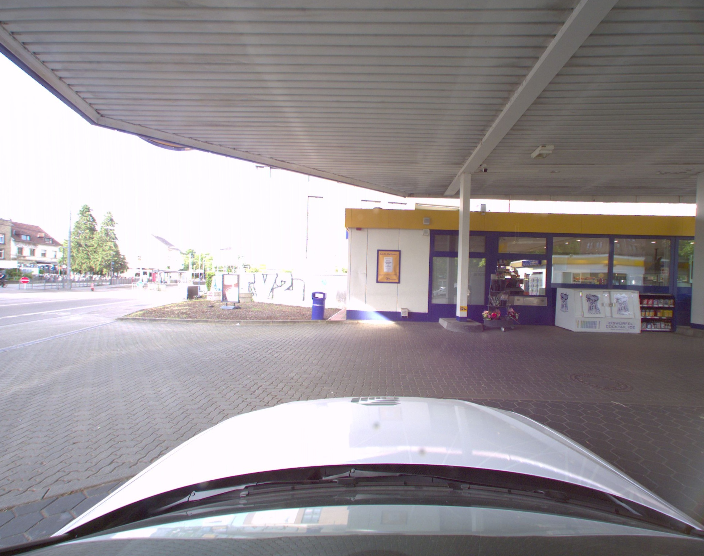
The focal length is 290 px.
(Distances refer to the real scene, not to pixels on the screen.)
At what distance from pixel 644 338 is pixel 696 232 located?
3.82 meters

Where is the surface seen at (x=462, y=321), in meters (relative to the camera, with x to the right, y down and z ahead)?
(3.16, 1.23, 8.07)

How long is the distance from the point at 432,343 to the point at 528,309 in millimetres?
4494

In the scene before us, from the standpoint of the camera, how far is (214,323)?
10.0m

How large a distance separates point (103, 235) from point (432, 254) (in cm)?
8076

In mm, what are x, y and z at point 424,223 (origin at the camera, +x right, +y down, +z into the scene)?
(2294, -1678, 9014)

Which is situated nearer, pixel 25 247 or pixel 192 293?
pixel 192 293

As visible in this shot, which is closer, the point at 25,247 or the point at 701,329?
the point at 701,329

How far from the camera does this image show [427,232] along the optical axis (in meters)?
9.10

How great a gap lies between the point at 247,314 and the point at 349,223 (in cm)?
531

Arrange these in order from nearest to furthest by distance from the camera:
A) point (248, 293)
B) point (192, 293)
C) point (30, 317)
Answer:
point (30, 317) < point (248, 293) < point (192, 293)

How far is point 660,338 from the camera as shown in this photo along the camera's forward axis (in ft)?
23.0

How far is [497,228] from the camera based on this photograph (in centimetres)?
891

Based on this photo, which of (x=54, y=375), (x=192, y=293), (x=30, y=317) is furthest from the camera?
(x=192, y=293)

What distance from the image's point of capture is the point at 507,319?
785 cm

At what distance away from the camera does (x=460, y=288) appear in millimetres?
8146

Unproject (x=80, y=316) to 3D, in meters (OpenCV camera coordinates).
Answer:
(-11.76, 1.68, 13.55)

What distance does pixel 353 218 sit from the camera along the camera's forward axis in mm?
9341

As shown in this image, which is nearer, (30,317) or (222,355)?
(222,355)

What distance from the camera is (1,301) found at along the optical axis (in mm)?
18919

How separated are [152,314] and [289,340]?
808cm

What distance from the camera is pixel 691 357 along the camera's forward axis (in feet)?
17.9

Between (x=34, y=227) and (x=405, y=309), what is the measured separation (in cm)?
10344
